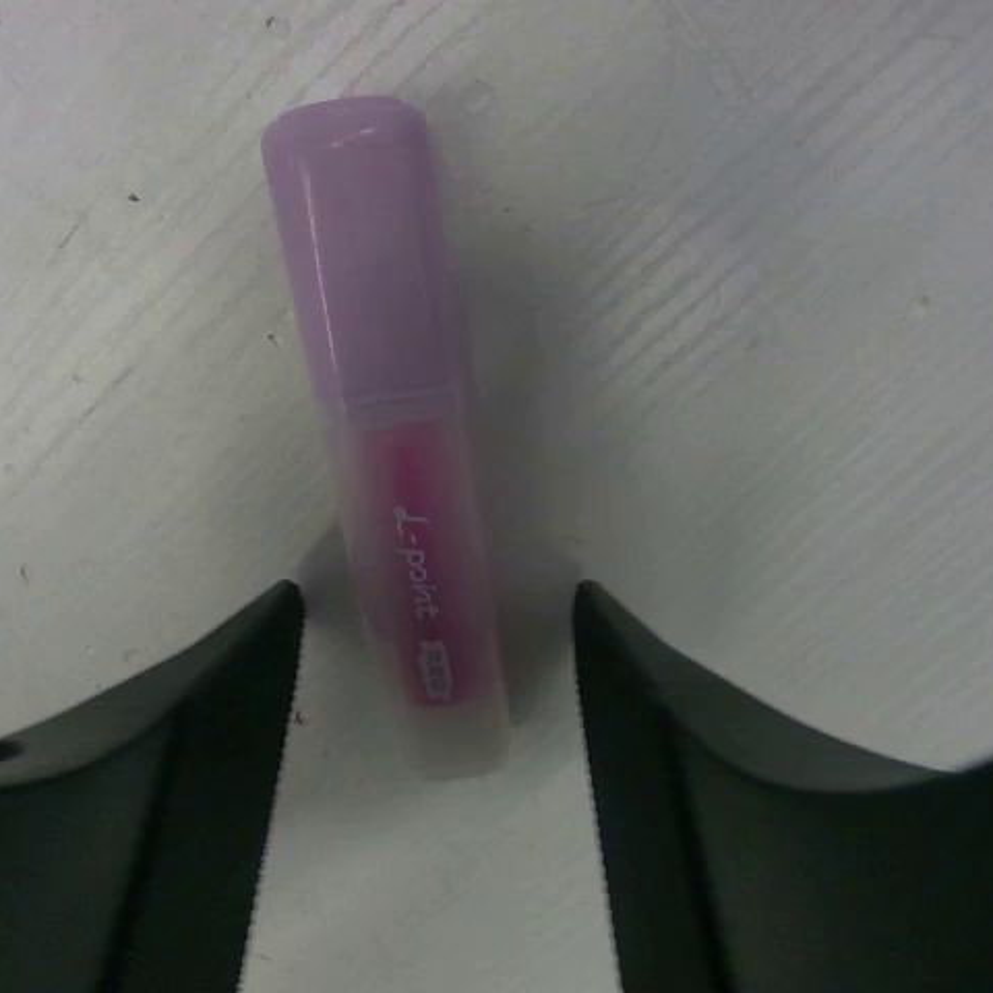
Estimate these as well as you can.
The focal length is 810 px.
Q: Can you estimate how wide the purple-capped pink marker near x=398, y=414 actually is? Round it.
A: 2 cm.
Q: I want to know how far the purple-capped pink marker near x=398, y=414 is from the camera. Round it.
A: 13 cm.
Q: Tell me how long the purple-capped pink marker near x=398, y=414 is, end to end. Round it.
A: 12 cm.
